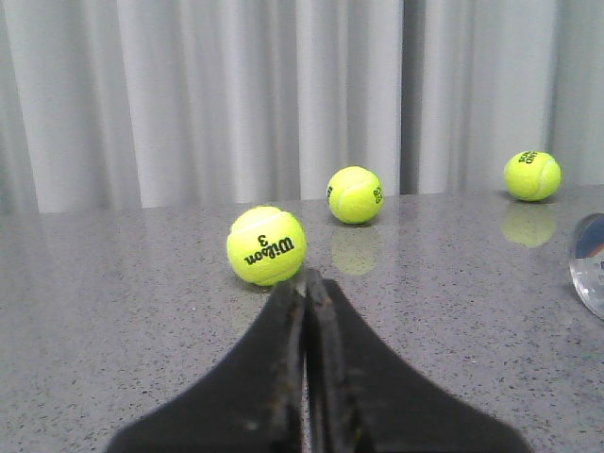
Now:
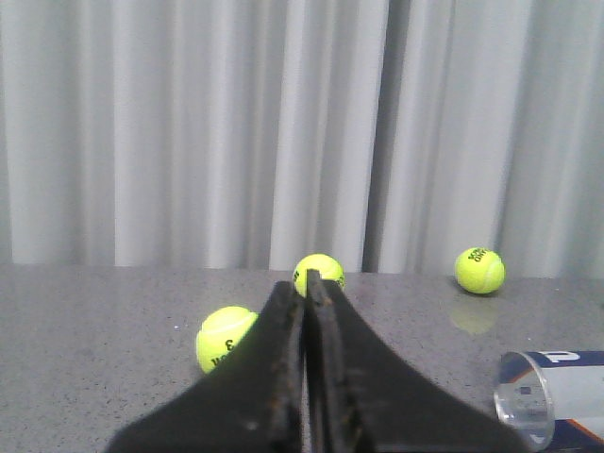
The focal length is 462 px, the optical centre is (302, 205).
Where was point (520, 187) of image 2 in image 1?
[570, 85]
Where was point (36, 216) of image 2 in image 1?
[56, 161]
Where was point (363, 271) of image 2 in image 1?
[402, 192]
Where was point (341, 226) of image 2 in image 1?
[374, 147]
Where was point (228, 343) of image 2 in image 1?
[261, 239]
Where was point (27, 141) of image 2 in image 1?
[38, 80]
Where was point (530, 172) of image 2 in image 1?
[581, 66]
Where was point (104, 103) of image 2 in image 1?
[111, 33]
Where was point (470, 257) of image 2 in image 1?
[520, 160]
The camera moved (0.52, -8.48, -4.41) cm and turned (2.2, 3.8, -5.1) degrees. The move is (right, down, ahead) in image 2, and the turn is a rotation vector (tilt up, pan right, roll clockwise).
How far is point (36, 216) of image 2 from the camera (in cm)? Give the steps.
Same point in image 1: (56, 161)
Lens distortion: small
Corrected for the turn = (56, 161) rotated by (-2.2, -3.8, 5.1) degrees = (21, 154)
Parallax in y = 154 − 216 = -62 px
Pixels from centre = 154 − 205 = -51 px
Depth = (focal length × move down − pixels from centre × move ahead) / parallax = (462 × (-8.48) − (-51) × (-4.41)) / (-62) = (-3917.76 − 224.91) / (-62) = -4142.67 / (-62) = 66.8 cm
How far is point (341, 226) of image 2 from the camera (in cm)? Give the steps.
Same point in image 1: (374, 147)
Lens distortion: small
Corrected for the turn = (374, 147) rotated by (-2.2, -3.8, 5.1) degrees = (347, 171)
Parallax in y = 171 − 226 = -55 px
Pixels from centre = 171 − 205 = -34 px
Depth = (focal length × move down − pixels from centre × move ahead) / parallax = (462 × (-8.48) − (-34) × (-4.41)) / (-55) = (-3917.76 − 149.94) / (-55) = -4067.7 / (-55) = 74.0 cm
